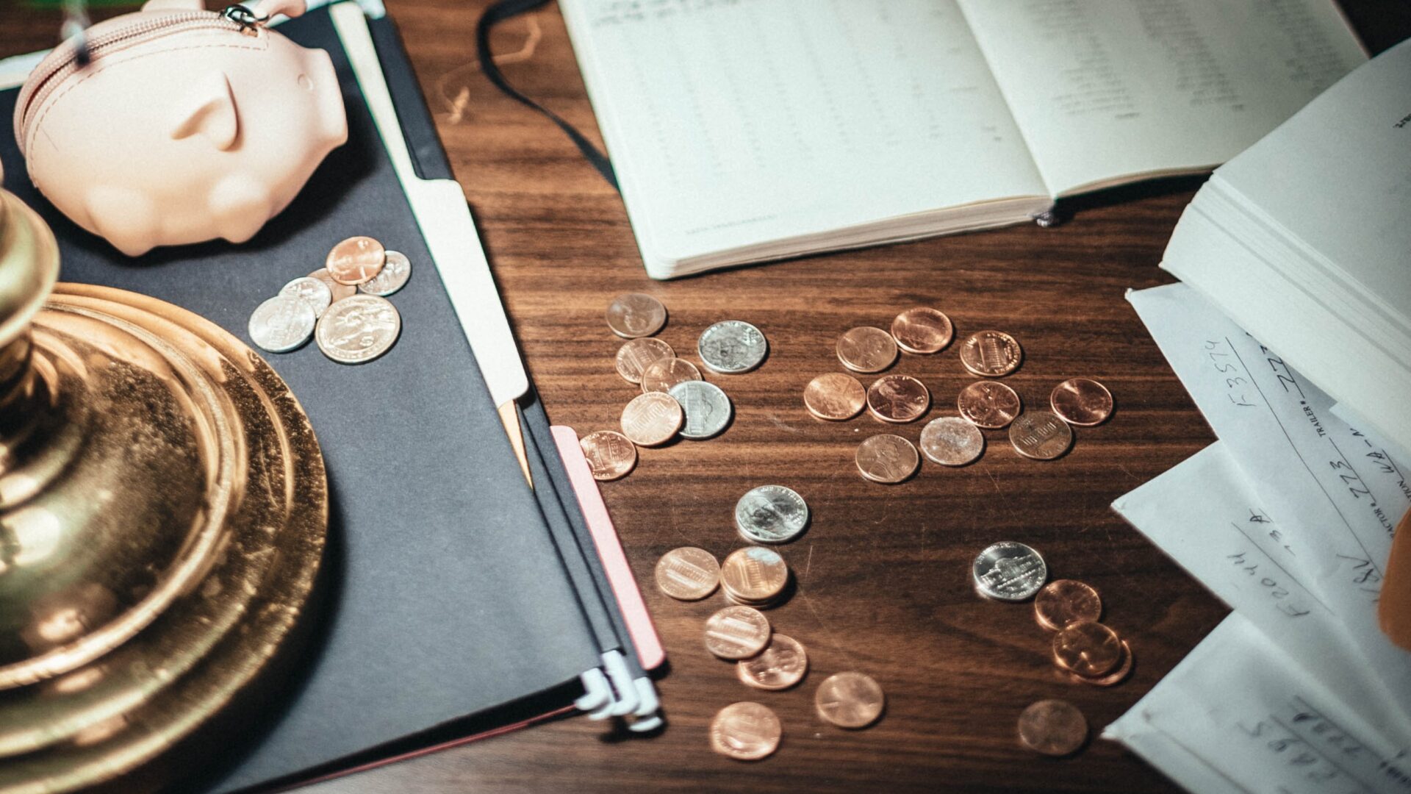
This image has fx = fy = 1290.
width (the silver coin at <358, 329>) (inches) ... 1
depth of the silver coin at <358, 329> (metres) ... 0.37
